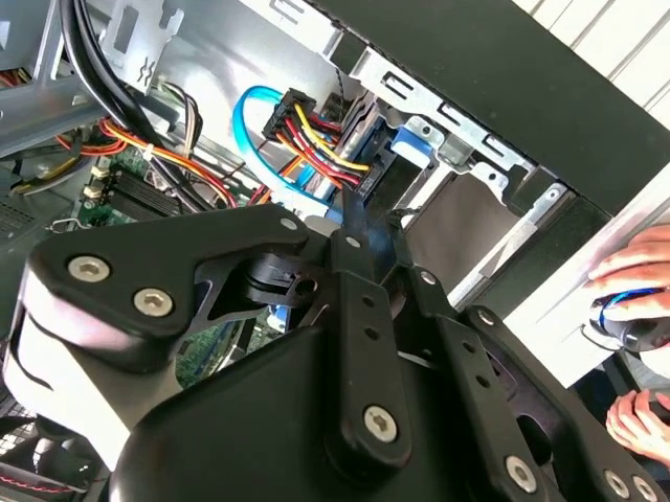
What distance is pixel <574, 185> from the camera at? Roughly is fine.

6 inches

Report the depth value at pixel <495, 50>. Roughly is fine.

6 inches

Tell me how far it is between pixel <316, 153> and pixel <398, 218>. Roughly is fine.

2 inches

Would you say pixel <230, 299> is behind pixel <398, 218>, depth-wise, from the camera's view? Answer yes or no.

No

What depth does the camera see pixel <669, 153> at? Roughly is fine.

6 inches

Q: distance between pixel <574, 185> and pixel <174, 100>? Roughly is fine.

11 inches

Depth to pixel <316, 153>, please. Roughly is fine.

7 inches

Depth of pixel <174, 100> from the viewer? Roughly is fine.

13 inches

